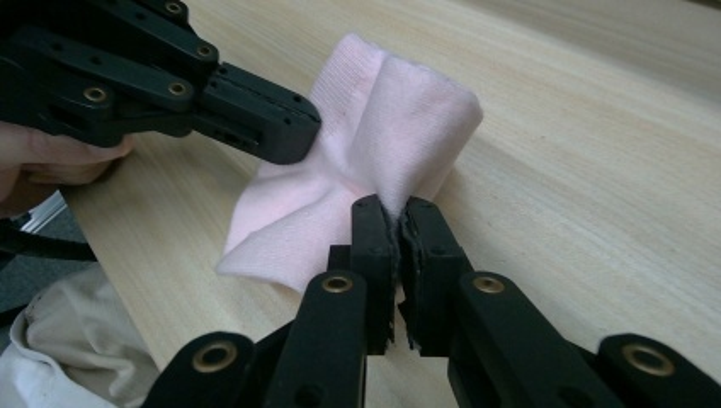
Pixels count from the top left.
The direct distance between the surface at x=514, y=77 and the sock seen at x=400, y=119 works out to 9.1 cm.
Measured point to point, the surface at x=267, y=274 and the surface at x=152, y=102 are 6.5 cm apart.
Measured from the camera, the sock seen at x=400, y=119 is 9.1 cm away.
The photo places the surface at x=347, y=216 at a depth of 10.3 cm.
